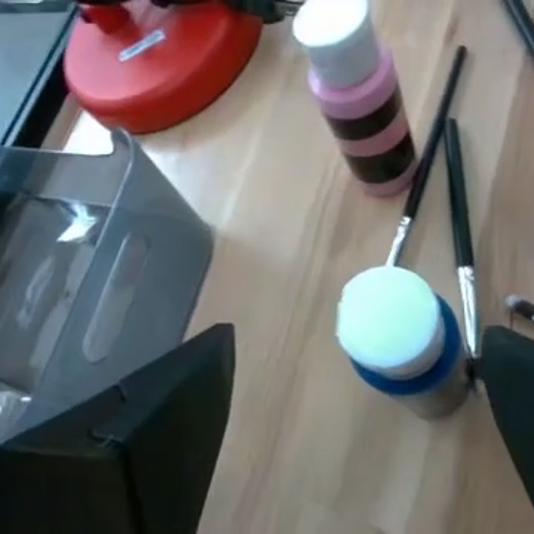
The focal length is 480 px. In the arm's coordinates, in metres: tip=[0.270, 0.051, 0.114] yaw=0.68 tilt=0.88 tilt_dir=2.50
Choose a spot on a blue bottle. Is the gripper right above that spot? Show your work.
Blue bottle: at (399, 337)
Spot straight below the gripper: (372, 374)
Gap right in the image ≈ 0.009 m
Gap up in the image ≈ 0.008 m
Image right, in the arm's axes = (cos(yaw), sin(yaw)) = (cos(0.68), sin(0.68)) = (0.778, 0.629)
Image up, in the arm's axes = (-sin(yaw), cos(yaw)) = (-0.629, 0.778)
Move = gap right · image right + gap up · image up = 0.009 · (0.778, 0.629) + 0.008 · (-0.629, 0.778) = (0.002, 0.012) m
Target = tip + move = (0.270, 0.051) + (0.002, 0.012) = (0.272, 0.063) m
Distance to move = √(0.002² + 0.012²) = 0.012 m
Lined up (within 0.02 m)? 0.012 < 0.02, so yes
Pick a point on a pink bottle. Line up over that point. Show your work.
Pink bottle: at (358, 95)
Spot straight below the gripper: (372, 374)
Gap right in the image ≈ 0.001 m
Gap up in the image ≈ 0.112 m
Image right, in the arm's axes = (cos(yaw), sin(yaw)) = (cos(0.68), sin(0.68)) = (0.778, 0.629)
Image up, in the arm's axes = (-sin(yaw), cos(yaw)) = (-0.629, 0.778)
Move = gap right · image right + gap up · image up = 0.001 · (0.778, 0.629) + 0.112 · (-0.629, 0.778) = (-0.070, 0.088) m
Target = tip + move = (0.270, 0.051) + (-0.070, 0.088) = (0.200, 0.139) m
Distance to move = √((-0.070)² + 0.088²) = 0.112 m
Lined up before the move (within 0.02 m)? 0.112 ≥ 0.02, so no
